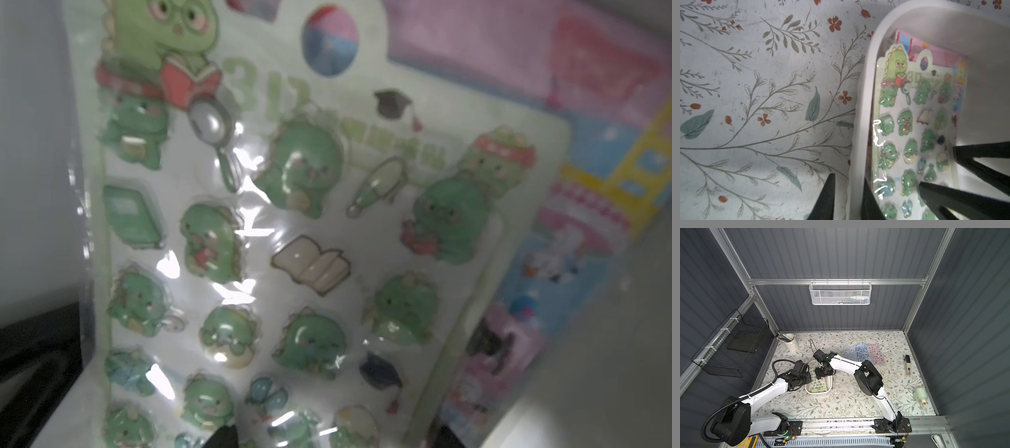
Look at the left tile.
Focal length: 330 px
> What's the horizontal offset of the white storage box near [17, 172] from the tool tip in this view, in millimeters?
left 75 millimeters
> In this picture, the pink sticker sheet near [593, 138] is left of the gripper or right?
right
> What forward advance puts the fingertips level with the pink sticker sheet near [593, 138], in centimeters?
0.7 centimeters
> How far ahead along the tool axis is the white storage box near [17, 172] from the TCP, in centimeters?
1.4 centimeters
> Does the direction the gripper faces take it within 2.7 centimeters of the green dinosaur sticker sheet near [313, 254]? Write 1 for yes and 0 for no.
0
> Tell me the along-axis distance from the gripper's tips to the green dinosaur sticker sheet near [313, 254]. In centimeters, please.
0.6 centimeters
